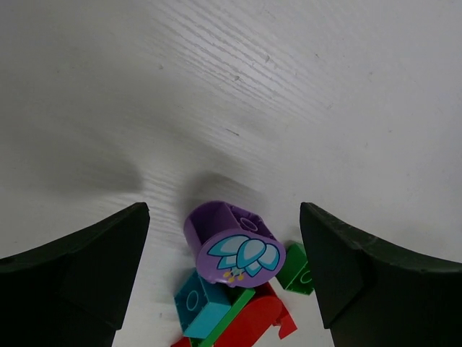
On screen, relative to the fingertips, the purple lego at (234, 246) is lower.
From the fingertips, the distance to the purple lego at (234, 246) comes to 27 mm.
